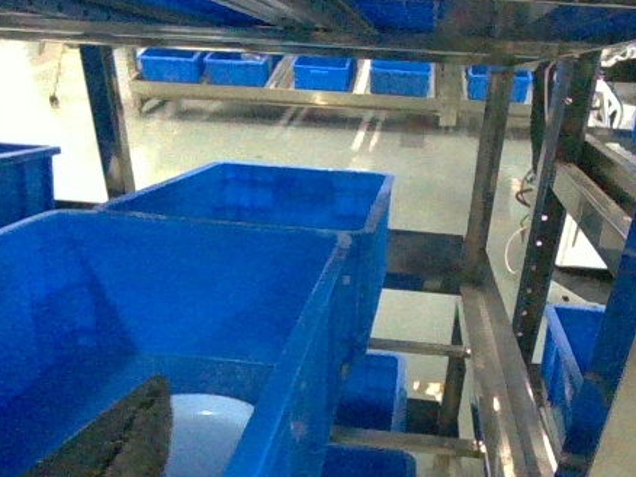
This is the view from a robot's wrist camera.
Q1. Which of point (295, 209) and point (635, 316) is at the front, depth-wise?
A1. point (635, 316)

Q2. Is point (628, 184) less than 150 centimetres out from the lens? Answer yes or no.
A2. yes

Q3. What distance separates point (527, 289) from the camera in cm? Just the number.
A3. 96.8

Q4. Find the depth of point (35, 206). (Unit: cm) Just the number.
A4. 108.0

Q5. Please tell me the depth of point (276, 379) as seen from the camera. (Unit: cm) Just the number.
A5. 32.7

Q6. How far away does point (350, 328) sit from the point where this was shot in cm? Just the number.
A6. 63.4

